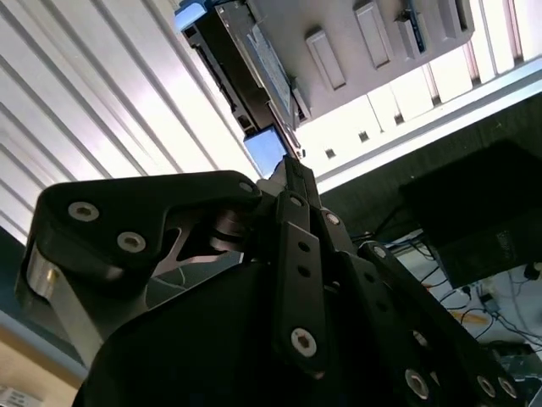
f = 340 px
| pixel 474,19 distance to camera | 0.296 meters |
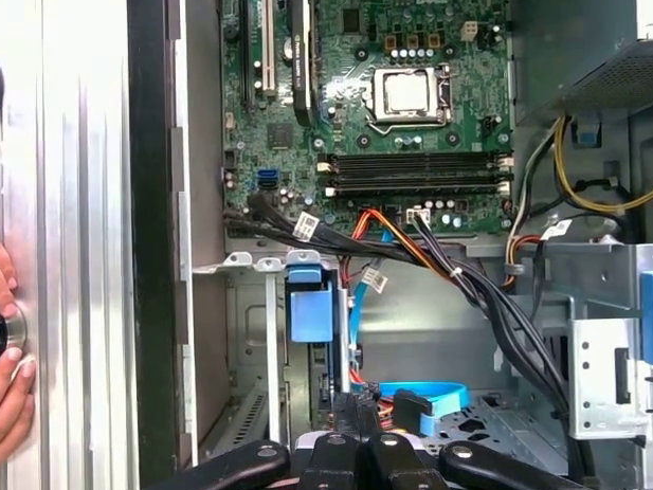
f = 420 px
| pixel 212,153 distance to camera | 0.338 meters |
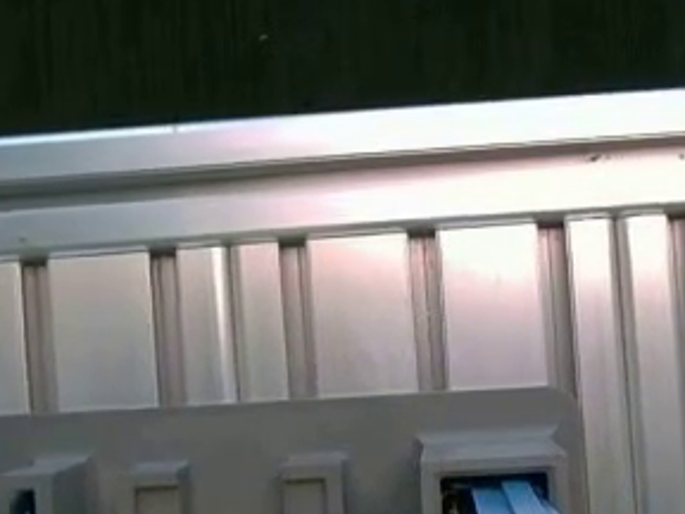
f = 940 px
| pixel 550,479 distance to camera | 0.244 meters |
